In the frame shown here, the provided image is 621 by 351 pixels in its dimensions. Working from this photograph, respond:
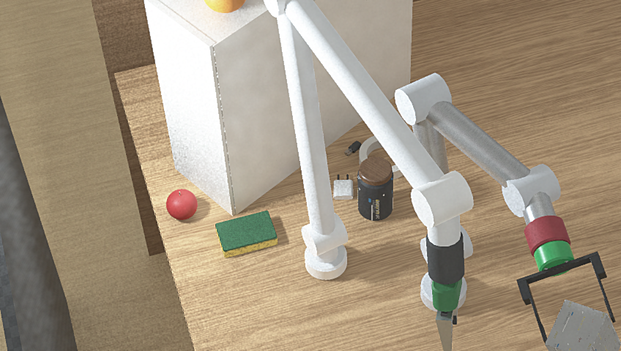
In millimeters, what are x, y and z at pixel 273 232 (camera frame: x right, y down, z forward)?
(-73, 112, 2510)

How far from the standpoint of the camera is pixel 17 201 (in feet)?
8.178

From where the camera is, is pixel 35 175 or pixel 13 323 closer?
pixel 13 323

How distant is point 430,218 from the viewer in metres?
1.820

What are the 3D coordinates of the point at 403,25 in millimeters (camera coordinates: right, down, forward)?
(193, -309, 2635)

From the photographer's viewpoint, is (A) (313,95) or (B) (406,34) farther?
(B) (406,34)

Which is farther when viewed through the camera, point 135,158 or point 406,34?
point 135,158

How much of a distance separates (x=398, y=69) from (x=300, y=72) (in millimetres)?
625

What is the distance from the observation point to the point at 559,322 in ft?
6.284

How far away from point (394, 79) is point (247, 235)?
496 millimetres

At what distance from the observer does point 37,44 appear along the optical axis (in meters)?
4.066

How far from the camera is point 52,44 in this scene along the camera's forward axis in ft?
13.339

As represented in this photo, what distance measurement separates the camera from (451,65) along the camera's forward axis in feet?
9.270

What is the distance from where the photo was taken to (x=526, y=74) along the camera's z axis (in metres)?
2.799

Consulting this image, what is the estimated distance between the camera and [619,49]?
9.310ft

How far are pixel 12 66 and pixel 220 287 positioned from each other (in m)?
1.814

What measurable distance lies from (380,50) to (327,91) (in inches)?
5.99
